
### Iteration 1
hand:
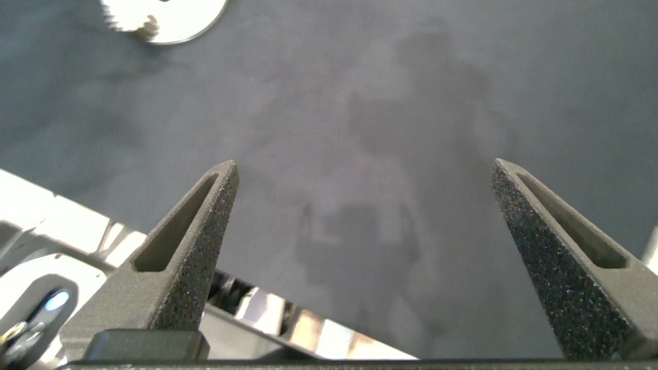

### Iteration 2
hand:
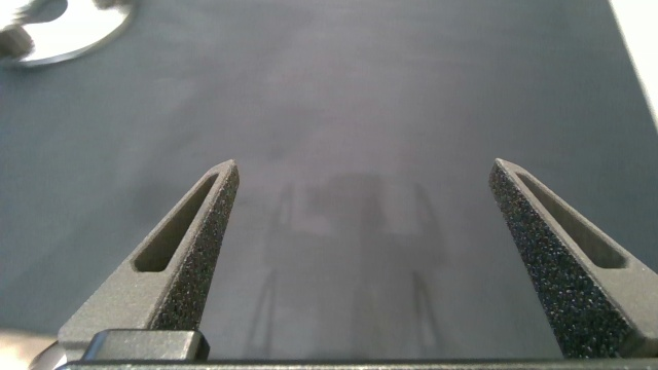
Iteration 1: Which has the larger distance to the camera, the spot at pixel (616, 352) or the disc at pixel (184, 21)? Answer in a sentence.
Out of the spot at pixel (616, 352) and the disc at pixel (184, 21), the one further from the camera is the disc at pixel (184, 21).
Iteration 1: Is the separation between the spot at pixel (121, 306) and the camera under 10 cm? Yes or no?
yes
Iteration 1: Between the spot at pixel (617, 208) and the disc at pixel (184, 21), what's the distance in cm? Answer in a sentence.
A string stretched from the spot at pixel (617, 208) to the disc at pixel (184, 21) would measure 50.7 cm.
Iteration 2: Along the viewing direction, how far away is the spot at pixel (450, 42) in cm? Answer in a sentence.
The spot at pixel (450, 42) lies at roughly 33.9 cm from the camera.
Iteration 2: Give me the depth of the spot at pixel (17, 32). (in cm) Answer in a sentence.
The spot at pixel (17, 32) has a depth from the camera of 28.4 cm.
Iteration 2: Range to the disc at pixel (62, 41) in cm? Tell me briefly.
The depth of the disc at pixel (62, 41) is 30.6 cm.
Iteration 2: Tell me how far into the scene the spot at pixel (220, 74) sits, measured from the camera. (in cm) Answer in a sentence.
The spot at pixel (220, 74) appears at a camera distance of 30.7 cm.
